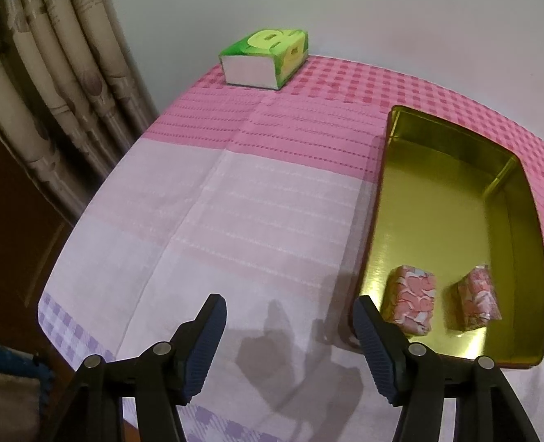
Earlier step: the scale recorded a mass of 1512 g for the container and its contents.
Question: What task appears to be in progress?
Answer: Handling small items in an open container

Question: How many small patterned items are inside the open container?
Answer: Two items

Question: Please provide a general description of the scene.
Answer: A table covered with a pink and white patterned cloth holds an open olive-green container with two small patterned items inside it. A smaller green and white box stands near the far edge of the table, and a curtain hangs at the left. Dark gripper fingers extend into view from the bottom of the image.

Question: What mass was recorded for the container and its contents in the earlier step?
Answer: The recorded mass was 1512 g.

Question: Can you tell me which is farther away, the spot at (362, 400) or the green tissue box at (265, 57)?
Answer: the green tissue box at (265, 57)

